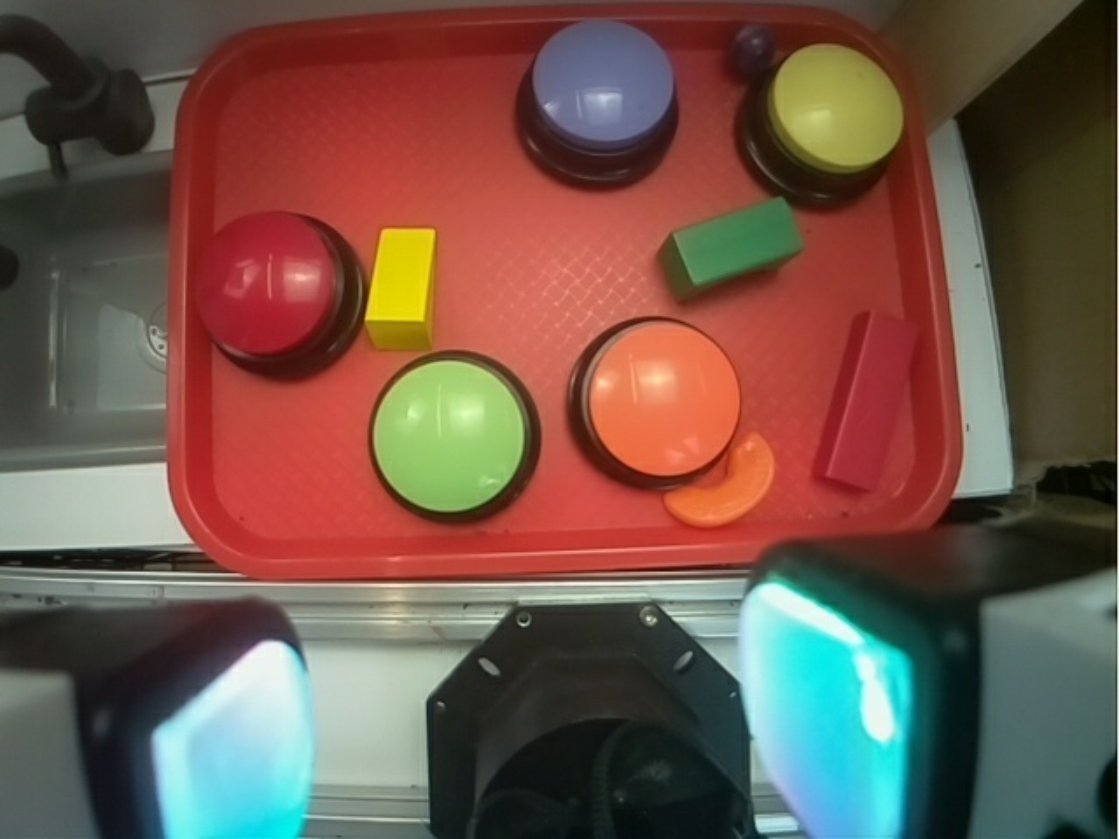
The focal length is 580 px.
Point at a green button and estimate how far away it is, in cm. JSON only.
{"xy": [451, 436], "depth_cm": 26.7}
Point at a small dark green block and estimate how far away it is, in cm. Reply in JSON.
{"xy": [733, 245], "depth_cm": 27.5}
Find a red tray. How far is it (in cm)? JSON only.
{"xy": [509, 526], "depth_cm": 29.5}
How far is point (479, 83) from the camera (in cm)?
31.1
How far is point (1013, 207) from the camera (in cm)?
30.8
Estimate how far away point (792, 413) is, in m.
0.300
